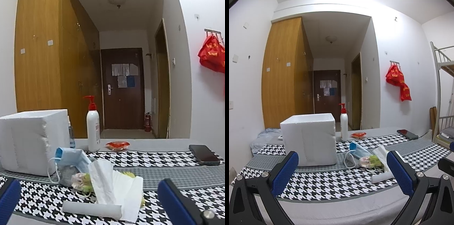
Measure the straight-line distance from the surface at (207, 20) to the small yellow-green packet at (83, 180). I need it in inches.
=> 69.5 in
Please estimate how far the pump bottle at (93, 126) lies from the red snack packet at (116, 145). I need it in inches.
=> 4.3 in
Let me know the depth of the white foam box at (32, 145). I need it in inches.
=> 14.7 in
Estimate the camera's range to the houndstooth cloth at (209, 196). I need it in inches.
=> 10.8 in
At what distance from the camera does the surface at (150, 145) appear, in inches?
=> 24.9 in
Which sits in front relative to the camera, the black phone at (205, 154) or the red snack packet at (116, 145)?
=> the black phone
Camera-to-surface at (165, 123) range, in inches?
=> 115.5 in
